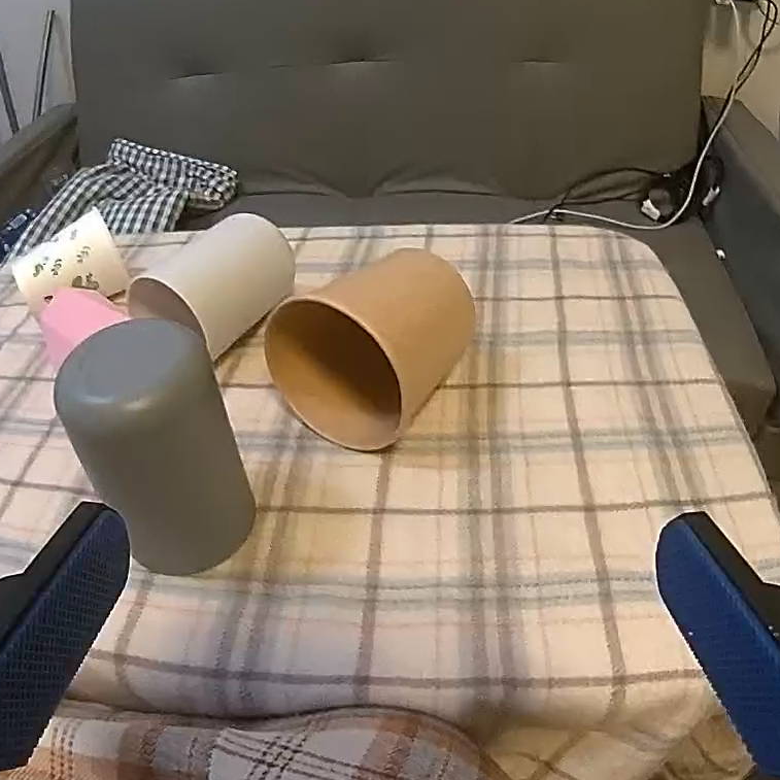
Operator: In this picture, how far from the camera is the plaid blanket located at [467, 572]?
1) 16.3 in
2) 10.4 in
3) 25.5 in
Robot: 2
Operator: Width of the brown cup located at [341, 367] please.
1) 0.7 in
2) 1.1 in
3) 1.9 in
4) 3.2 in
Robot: 4
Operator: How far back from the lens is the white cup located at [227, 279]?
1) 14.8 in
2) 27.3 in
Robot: 1
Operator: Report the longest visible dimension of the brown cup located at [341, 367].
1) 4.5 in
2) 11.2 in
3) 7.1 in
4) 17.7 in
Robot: 1
